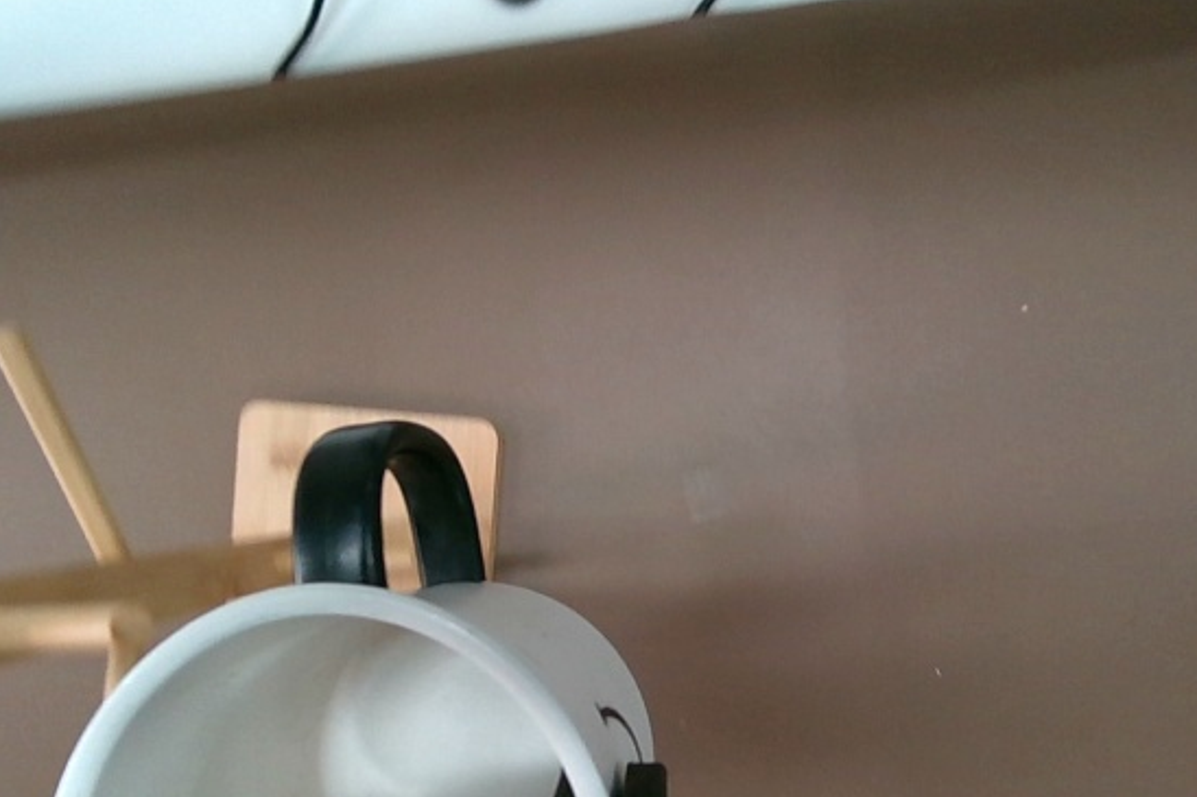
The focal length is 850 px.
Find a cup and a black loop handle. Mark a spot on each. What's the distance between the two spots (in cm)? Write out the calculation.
Cup: at (335, 732), depth: about 20.0 cm
Black loop handle: at (339, 531), depth: about 15.6 cm
Offset in the image plane: about 5.3 cm
Depth offset = 20.0 - 15.6 = 4.4 cm
Straight-line distance = sqrt(offset in the image plane^2 + depth offset^2) = sqrt(5.3^2 + 4.4^2) = 6.9 cm
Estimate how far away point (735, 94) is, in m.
0.505
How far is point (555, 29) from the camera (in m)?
0.509
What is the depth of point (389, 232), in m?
0.517
